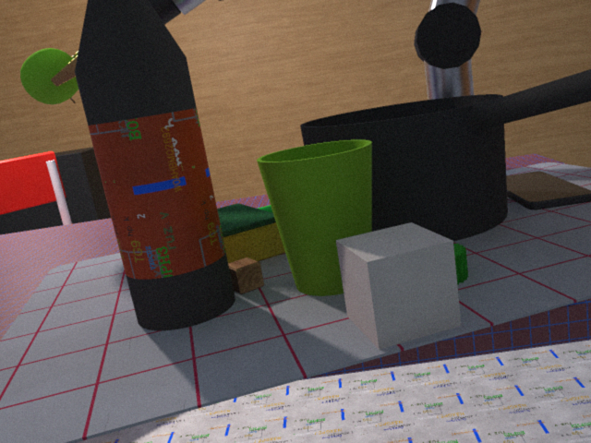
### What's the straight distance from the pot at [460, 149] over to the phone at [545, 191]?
0.159 m

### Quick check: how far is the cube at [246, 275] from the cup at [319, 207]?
0.096 m

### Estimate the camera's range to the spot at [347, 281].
0.350 m

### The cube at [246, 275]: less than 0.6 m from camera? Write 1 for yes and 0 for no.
1

